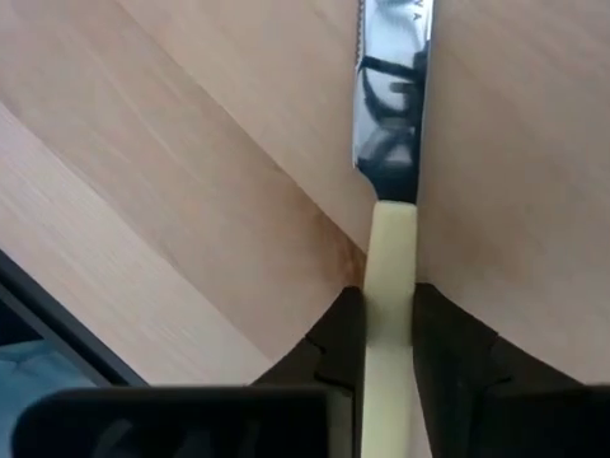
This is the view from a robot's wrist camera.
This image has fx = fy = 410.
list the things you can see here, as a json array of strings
["knife", "black gripper fingers", "wooden surface", "black edge or strip", "light blue item in the corner"]
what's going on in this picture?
a black gripper has its fingers around the pale yellow handle of a shiny metal knife, over a light wood surface.
Tell me the distance from the camera to the steel blade at x=393, y=88. No need to be exact.
91 mm
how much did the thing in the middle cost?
can't tell from the photo
